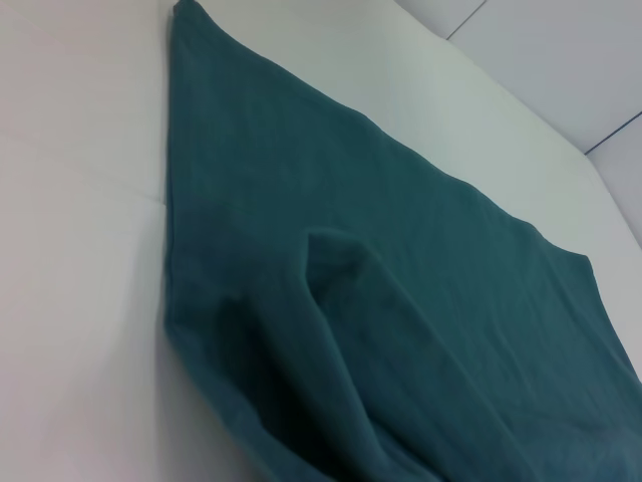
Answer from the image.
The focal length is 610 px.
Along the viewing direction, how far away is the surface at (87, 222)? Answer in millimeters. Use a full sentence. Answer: In this image, the depth of the surface at (87, 222) is roughly 271 mm.
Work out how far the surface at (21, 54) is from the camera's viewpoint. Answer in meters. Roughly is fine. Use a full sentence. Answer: Along the camera's viewing axis, the surface at (21, 54) is 0.30 m out.
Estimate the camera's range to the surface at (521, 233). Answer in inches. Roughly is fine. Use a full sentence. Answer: The surface at (521, 233) is at a depth of 25 in.
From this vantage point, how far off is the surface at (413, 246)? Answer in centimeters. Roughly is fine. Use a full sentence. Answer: The camera sees the surface at (413, 246) at a depth of 46 cm.
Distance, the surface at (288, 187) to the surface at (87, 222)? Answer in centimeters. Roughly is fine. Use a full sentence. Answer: The actual distance between the surface at (288, 187) and the surface at (87, 222) is close to 15 cm.
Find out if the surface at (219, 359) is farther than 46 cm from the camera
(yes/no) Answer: No
